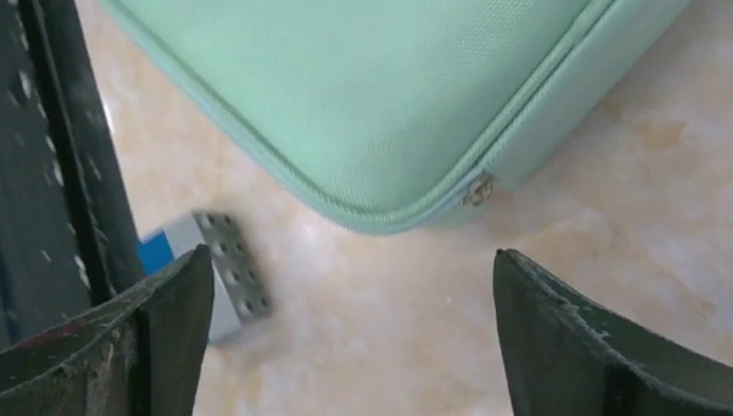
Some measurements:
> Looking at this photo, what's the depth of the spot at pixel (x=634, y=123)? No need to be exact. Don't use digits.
Two hundred eighty-two millimetres
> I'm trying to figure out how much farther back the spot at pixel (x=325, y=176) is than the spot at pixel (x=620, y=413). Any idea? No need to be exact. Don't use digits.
One hundred forty-nine millimetres
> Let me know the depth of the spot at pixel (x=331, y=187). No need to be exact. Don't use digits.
Two hundred twenty-seven millimetres
